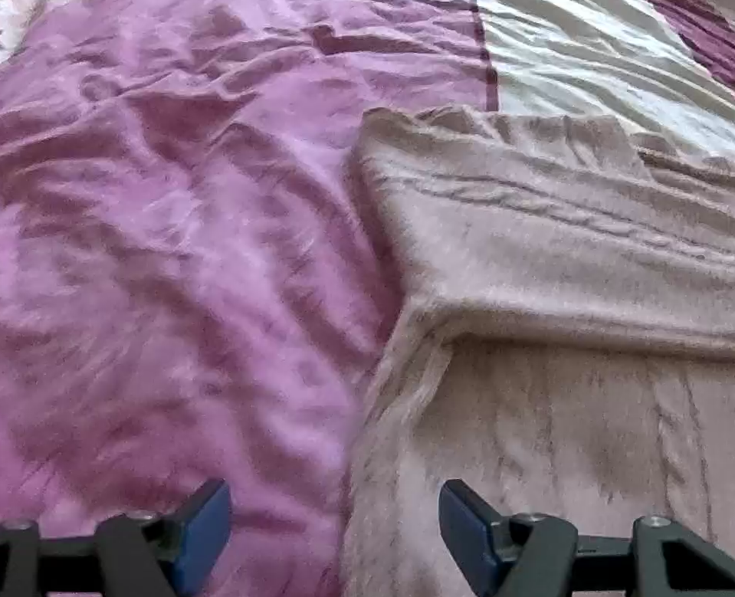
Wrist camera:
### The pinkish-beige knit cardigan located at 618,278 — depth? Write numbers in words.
Ten inches.

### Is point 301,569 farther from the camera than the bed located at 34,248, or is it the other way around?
The bed located at 34,248.

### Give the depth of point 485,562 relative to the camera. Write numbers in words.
Four inches.

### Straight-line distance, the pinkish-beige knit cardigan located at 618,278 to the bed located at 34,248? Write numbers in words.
Eleven inches.

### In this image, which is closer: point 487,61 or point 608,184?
Point 608,184.

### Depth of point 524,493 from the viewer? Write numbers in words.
Eight inches.

